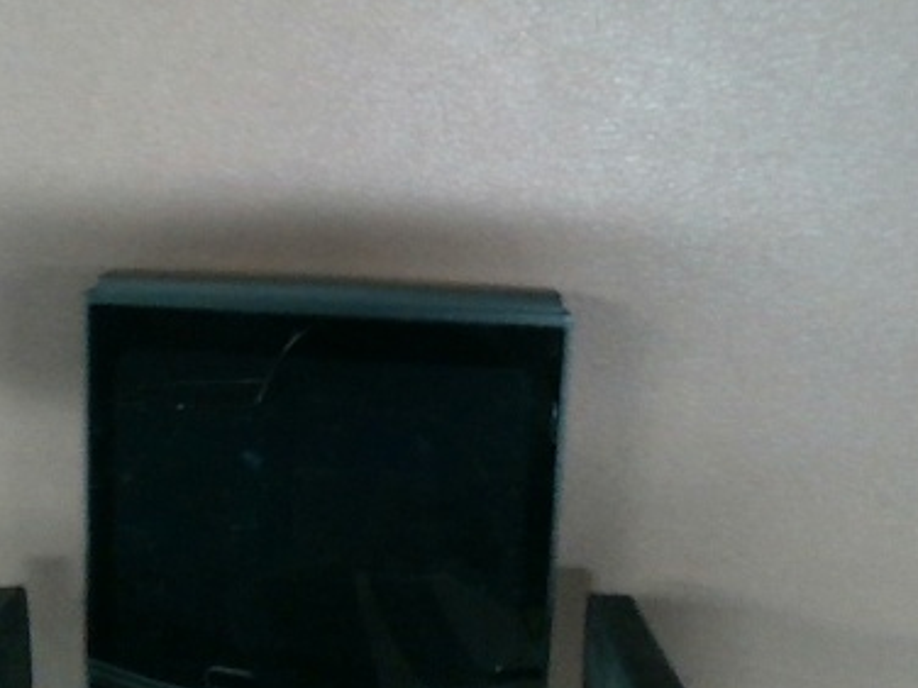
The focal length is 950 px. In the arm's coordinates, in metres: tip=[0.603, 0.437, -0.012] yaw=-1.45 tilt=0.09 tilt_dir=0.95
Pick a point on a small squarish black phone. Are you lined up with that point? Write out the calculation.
Small squarish black phone: at (323, 540)
Spot straight below the gripper: (315, 613)
Error right in the image ≈ 0.005 m
Error up in the image ≈ 0.022 m
Image right, in the arm's axes = (cos(yaw), sin(yaw)) = (cos(-1.45), sin(-1.45)) = (0.121, -0.993)
Image up, in the arm's axes = (-sin(yaw), cos(yaw)) = (0.993, 0.121)
Move = error right × image right + error up × image up = 0.005 × (0.121, -0.993) + 0.022 × (0.993, 0.121) = (0.022, -0.002) m
New position = tip + move = (0.603, 0.437) + (0.022, -0.002) = (0.625, 0.435) m
Length of the move = √(0.022² + (-0.002)²) = 0.022 m
Lined up (within 0.02 m)? 0.022 ≥ 0.02, so no
